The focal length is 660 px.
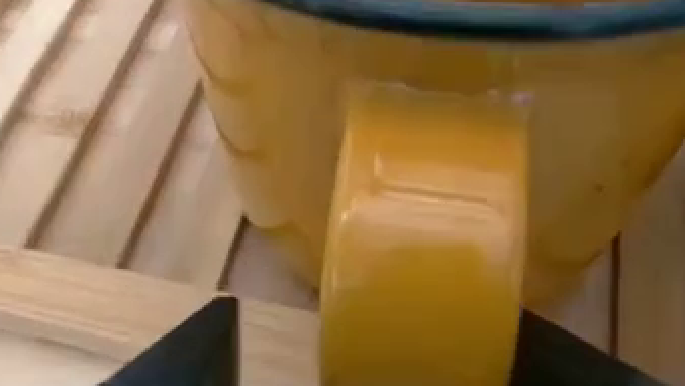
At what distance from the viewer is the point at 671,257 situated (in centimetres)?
16.4

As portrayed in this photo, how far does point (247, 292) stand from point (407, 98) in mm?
93

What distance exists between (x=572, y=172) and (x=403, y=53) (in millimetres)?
34

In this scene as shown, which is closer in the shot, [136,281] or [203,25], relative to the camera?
[203,25]

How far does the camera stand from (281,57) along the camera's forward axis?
0.272ft

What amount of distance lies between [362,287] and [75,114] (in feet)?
0.483

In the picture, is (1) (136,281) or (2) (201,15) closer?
(2) (201,15)

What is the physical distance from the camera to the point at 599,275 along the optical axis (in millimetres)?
162

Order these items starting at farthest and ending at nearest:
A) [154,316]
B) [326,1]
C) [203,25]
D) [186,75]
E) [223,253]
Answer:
1. [186,75]
2. [223,253]
3. [154,316]
4. [203,25]
5. [326,1]

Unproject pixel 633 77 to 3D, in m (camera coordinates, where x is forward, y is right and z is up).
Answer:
(0.079, 0.033, 0.013)

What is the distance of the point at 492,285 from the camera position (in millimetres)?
73

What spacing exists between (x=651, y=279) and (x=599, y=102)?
3.75 inches

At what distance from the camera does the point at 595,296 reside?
159 mm

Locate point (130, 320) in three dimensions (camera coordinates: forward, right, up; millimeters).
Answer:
(145, -48, -29)

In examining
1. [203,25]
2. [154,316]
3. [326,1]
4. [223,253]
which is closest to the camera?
[326,1]

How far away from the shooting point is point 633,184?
0.360ft

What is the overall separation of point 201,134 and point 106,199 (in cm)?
3.3

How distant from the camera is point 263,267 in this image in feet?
0.537

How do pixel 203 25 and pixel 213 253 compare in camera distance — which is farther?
pixel 213 253

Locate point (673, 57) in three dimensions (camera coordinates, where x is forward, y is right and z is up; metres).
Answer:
(0.077, 0.037, 0.015)

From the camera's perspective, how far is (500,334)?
2.92 inches

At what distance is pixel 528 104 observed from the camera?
8.0cm
